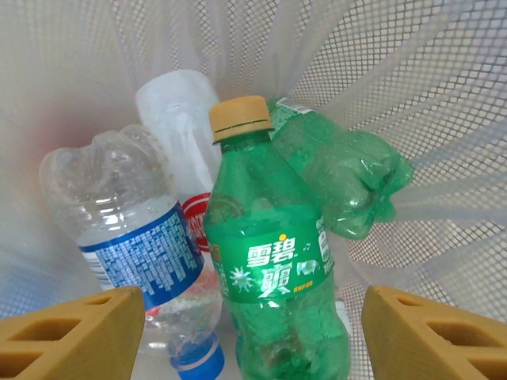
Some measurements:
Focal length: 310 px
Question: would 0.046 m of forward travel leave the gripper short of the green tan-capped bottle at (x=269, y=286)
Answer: No

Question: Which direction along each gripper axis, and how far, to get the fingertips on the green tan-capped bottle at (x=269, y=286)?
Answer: 0.007 m right, 0.028 m down and 0.035 m forward

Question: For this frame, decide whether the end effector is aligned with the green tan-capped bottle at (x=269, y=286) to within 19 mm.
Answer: No

